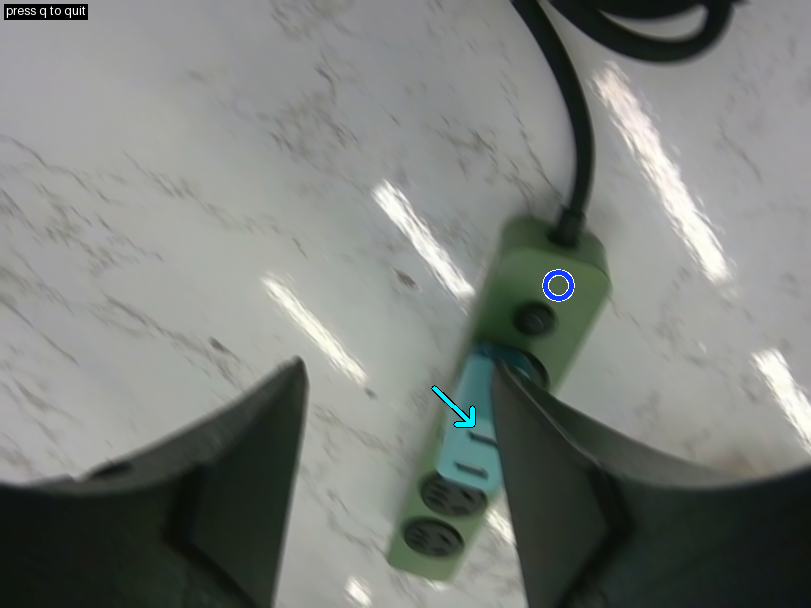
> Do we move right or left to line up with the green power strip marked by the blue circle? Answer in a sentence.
With respect to the fingers, the green power strip marked by the blue circle is located on the right.
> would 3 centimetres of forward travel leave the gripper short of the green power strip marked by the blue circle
Yes.
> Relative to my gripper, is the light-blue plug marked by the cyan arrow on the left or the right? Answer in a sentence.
To reach the light-blue plug marked by the cyan arrow, the hand has to go right.
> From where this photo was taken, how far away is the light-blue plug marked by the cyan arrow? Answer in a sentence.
Seen from the camera, the light-blue plug marked by the cyan arrow lies at a depth of 18 centimetres.
